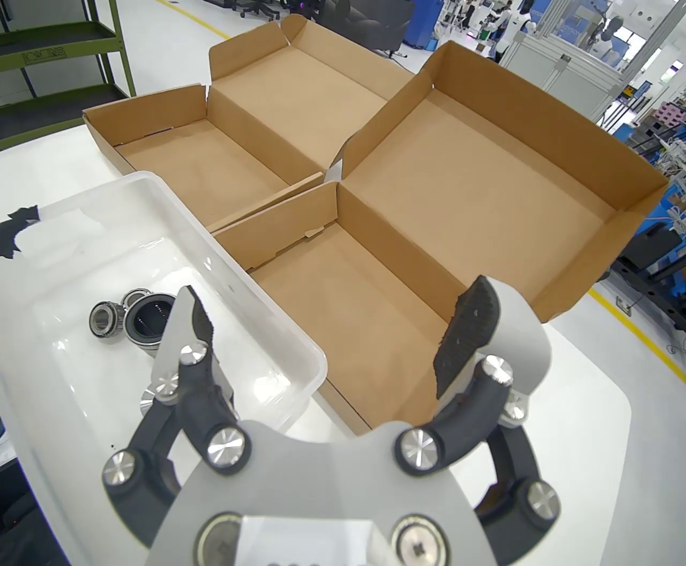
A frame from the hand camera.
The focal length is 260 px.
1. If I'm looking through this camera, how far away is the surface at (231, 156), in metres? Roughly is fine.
0.46 m
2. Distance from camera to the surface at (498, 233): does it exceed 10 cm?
yes
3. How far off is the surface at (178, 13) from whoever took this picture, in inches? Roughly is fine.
91 in
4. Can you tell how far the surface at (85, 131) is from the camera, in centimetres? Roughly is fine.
42 cm
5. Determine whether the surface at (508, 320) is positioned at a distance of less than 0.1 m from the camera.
yes
